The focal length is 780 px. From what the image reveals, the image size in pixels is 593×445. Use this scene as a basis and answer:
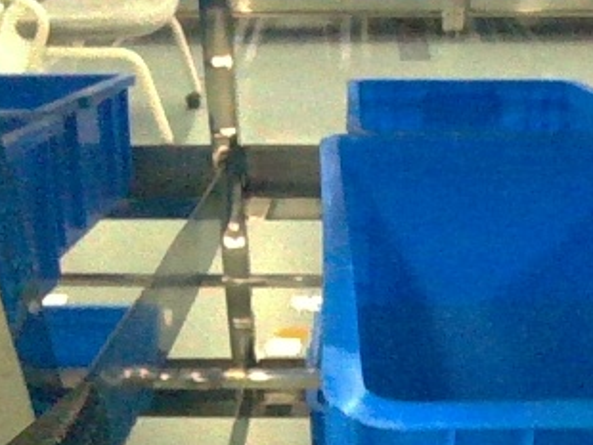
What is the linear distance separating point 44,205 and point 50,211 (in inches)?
1.26

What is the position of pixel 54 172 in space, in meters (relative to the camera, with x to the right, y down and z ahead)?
(-0.255, -0.053, 0.850)

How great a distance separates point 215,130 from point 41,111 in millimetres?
343

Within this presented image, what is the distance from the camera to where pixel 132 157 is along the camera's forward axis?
114.5 cm

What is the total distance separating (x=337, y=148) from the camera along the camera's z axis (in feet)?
2.065

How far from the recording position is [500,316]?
681 mm

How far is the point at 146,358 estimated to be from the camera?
67.7 centimetres

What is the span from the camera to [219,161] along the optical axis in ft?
3.722

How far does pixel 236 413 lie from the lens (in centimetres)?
137.2

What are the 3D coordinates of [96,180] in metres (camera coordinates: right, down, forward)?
(-0.248, -0.052, 0.997)

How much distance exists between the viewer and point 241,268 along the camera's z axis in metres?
1.128

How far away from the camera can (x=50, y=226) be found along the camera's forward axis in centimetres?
82.8

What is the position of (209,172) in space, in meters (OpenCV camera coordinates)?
(-0.125, -0.073, 1.151)

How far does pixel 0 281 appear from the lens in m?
0.363
